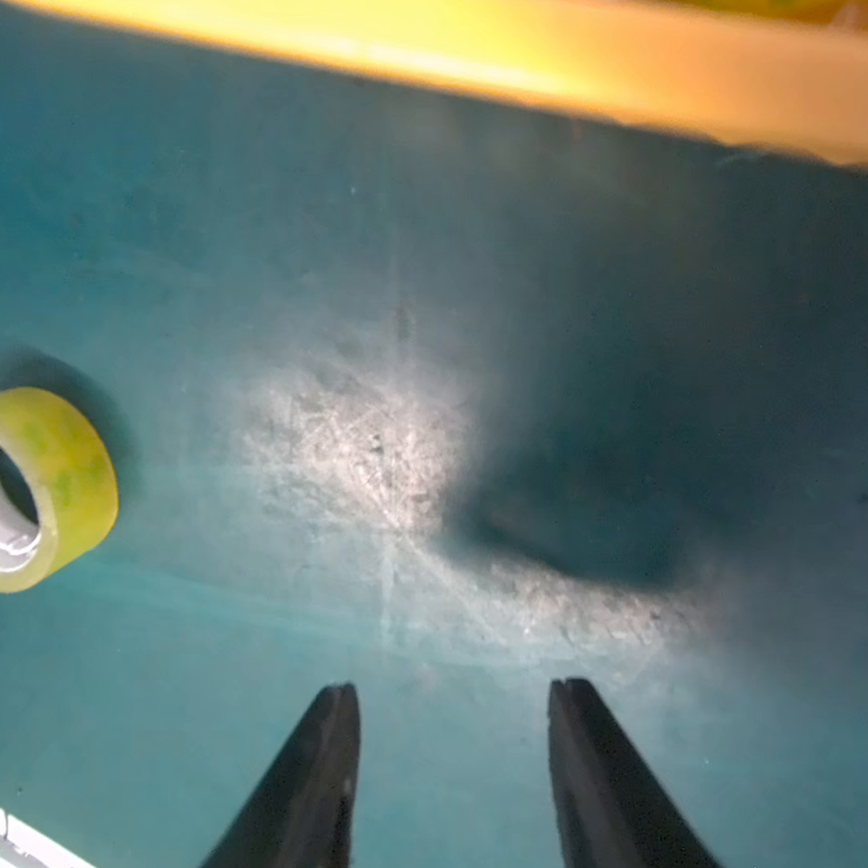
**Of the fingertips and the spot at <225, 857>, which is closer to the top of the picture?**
the fingertips

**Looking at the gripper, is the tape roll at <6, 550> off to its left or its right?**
left

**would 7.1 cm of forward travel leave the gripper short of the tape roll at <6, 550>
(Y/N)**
N

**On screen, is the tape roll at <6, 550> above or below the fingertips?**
above

